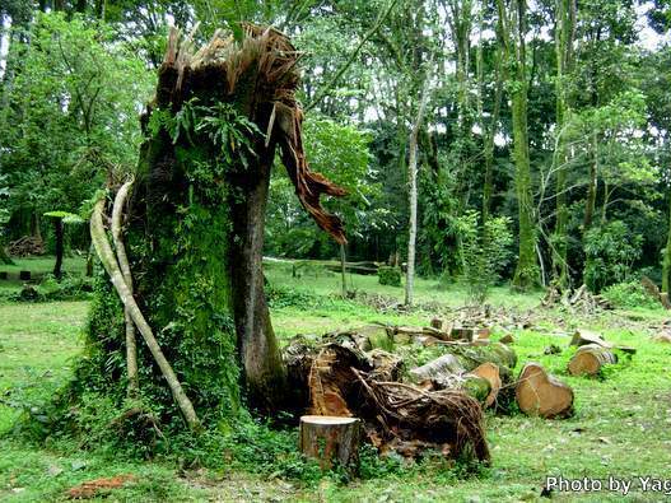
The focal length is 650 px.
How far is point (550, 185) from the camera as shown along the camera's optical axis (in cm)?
3170

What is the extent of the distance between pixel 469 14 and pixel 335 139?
1427cm

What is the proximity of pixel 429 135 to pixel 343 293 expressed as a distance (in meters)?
10.4

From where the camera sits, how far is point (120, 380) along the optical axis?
5194mm

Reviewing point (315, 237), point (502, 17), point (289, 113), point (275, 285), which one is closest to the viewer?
point (289, 113)

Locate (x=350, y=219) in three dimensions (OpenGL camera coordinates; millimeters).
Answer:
(442, 925, -19001)

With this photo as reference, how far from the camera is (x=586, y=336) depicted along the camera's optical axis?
34.5ft

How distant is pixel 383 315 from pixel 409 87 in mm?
7973

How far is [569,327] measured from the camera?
14304 mm

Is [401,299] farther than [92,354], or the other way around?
[401,299]

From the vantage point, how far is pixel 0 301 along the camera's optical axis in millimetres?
15102

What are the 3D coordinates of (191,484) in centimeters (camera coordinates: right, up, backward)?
(-94, -152, -428)

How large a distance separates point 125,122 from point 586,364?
1403cm

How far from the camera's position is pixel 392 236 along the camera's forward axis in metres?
34.8

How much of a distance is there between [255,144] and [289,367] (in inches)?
80.3

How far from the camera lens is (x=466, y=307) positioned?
16.3 metres

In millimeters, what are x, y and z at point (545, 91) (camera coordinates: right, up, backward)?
(11237, 8583, -35033)

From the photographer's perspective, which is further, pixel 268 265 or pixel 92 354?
pixel 268 265

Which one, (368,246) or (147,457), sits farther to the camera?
(368,246)

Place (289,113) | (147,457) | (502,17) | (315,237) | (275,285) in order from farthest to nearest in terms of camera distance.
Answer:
(315,237) > (502,17) > (275,285) > (289,113) > (147,457)

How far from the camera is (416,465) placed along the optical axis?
5.04 m

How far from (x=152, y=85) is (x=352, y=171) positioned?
19.2ft

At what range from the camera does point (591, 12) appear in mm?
26015
